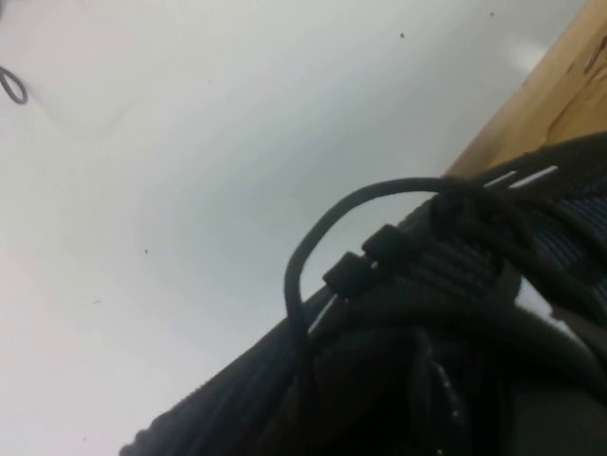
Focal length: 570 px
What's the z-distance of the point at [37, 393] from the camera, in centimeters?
42.1 centimeters
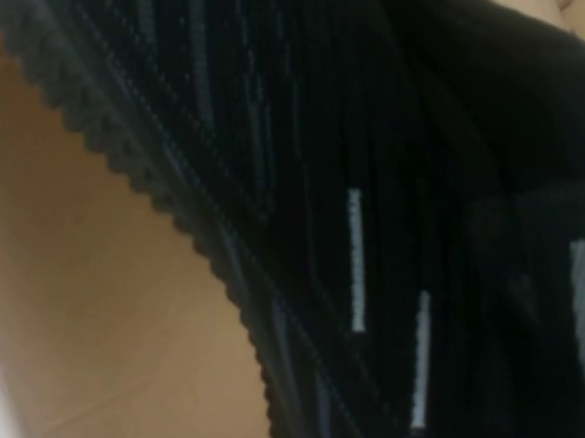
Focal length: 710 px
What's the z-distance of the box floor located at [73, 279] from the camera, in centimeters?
31.2 centimeters
